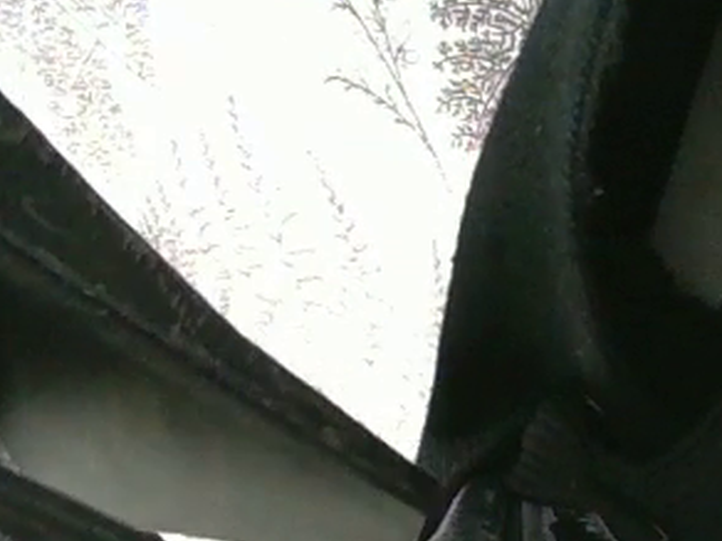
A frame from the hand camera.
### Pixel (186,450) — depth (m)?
approximately 0.137 m

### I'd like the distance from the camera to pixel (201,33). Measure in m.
approximately 0.262 m

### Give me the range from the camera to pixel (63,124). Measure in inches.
approximately 13.9 in

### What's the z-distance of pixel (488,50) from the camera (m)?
approximately 0.185 m

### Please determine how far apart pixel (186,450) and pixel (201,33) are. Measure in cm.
approximately 14.7 cm

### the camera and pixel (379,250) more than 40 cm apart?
no

